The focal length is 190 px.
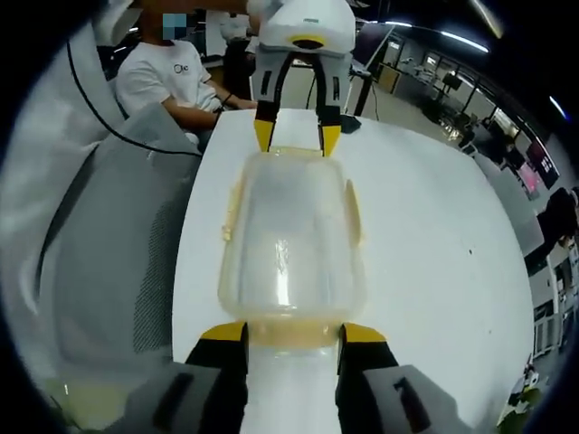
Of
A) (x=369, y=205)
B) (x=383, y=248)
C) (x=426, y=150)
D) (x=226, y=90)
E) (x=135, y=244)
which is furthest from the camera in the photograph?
(x=226, y=90)

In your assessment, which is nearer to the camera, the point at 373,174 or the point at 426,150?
the point at 373,174

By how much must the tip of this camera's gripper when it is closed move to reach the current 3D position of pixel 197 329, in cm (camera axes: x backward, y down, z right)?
(-7.0, 7.1, -12.9)

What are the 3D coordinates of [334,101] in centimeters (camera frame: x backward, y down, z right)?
(-16.1, -13.3, 4.5)

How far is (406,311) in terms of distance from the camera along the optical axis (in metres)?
0.23

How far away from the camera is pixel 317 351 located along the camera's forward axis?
0.652ft

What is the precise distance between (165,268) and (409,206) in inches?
18.30

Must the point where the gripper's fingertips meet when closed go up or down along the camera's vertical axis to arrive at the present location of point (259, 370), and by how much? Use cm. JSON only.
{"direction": "down", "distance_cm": 11.2}

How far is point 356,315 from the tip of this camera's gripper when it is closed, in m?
0.14

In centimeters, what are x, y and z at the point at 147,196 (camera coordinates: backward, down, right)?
(-24.4, -5.5, -23.6)

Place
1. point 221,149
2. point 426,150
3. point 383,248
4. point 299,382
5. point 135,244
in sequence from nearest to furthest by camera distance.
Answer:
1. point 299,382
2. point 135,244
3. point 383,248
4. point 221,149
5. point 426,150

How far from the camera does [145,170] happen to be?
238 mm

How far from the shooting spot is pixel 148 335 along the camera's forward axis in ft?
0.57

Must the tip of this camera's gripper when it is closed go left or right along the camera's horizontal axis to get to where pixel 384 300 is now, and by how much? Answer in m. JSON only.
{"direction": "right", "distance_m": 0.124}

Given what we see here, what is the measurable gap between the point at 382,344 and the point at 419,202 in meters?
0.38

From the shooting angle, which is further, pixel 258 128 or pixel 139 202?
pixel 139 202

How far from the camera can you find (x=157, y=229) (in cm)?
26.0

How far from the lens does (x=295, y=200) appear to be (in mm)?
211

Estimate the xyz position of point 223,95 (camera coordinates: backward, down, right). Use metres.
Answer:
(-0.696, -0.639, -0.316)

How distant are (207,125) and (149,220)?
52.4cm

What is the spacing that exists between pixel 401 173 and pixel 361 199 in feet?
0.56

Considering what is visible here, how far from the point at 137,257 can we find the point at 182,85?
706mm

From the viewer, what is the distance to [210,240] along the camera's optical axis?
0.26 meters

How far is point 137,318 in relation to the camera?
0.17 m

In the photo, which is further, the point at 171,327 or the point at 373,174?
the point at 373,174

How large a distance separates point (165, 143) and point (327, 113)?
0.30m

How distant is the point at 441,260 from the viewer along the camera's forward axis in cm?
27.8
